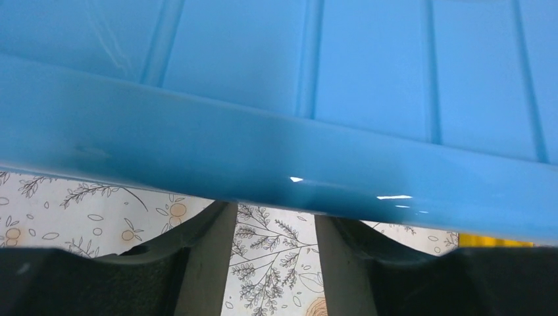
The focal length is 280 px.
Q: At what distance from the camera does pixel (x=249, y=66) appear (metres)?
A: 0.095 metres
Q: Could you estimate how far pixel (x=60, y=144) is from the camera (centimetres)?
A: 7.4 centimetres
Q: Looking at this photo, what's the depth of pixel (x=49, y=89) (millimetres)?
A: 76 millimetres
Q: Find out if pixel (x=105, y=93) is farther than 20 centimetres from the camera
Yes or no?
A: no
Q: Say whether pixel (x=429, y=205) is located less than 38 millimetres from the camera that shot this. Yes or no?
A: no
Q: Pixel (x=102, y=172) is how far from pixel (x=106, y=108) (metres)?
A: 0.017 metres
